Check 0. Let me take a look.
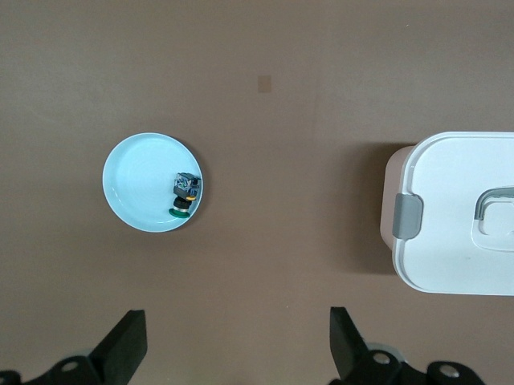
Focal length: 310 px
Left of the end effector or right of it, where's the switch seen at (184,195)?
Left
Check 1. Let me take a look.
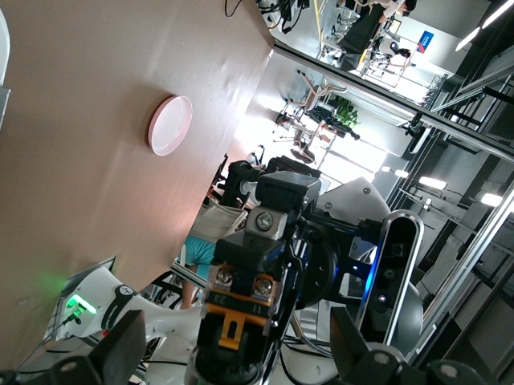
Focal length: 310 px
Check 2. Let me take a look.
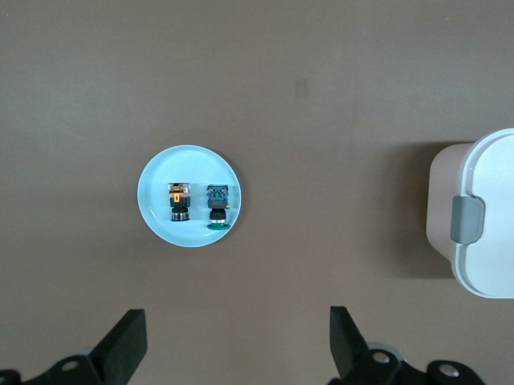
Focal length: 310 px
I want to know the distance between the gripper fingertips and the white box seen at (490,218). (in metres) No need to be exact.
Around 0.40 m
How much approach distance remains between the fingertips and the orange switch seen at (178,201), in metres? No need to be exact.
Around 0.37 m
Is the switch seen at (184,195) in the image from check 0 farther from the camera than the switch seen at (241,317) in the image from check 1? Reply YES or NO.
YES
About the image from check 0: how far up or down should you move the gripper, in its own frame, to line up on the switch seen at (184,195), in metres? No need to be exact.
Up 0.03 m
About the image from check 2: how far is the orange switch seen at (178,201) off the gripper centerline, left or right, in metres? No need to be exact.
Left 0.13 m
